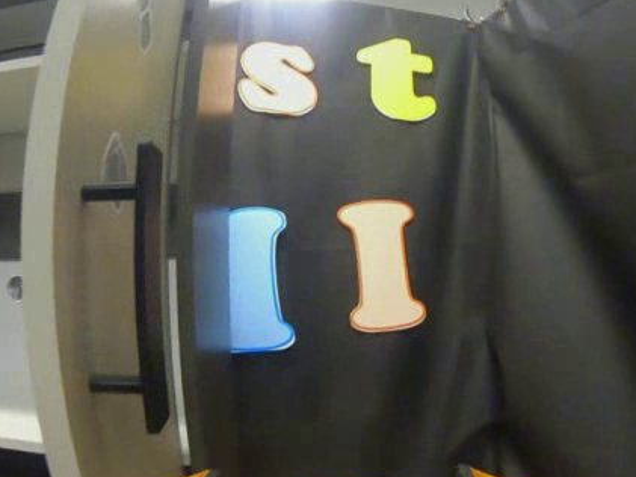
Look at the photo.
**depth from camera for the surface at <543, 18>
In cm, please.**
About 85.2 cm from the camera.

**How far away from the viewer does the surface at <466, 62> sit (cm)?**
I'd estimate 109.6 cm.

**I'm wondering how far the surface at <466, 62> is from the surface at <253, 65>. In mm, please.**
Looks like 527 mm.

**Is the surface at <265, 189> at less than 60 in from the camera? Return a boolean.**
true

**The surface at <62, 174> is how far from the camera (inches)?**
Its depth is about 6.9 in.

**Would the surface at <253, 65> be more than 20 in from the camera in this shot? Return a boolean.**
true

